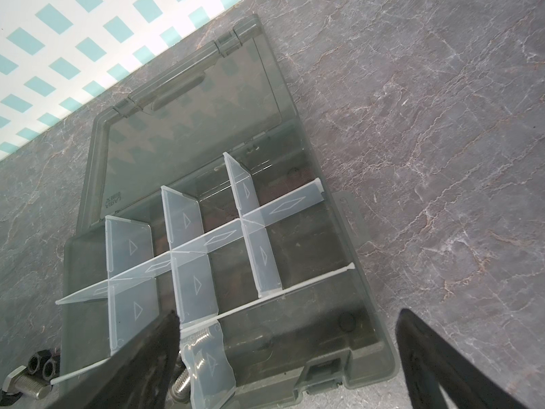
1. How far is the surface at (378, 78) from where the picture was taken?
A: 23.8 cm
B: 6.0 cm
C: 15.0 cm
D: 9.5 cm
A
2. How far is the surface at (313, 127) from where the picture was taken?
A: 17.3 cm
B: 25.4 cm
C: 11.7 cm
B
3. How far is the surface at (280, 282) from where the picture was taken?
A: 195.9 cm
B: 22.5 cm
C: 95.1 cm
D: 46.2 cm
B
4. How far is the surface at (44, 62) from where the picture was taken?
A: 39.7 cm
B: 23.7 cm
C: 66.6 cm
A
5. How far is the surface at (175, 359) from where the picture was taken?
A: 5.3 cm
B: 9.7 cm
B
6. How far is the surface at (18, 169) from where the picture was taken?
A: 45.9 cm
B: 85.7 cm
A
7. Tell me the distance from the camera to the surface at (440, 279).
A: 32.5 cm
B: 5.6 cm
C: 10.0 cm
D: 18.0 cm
D
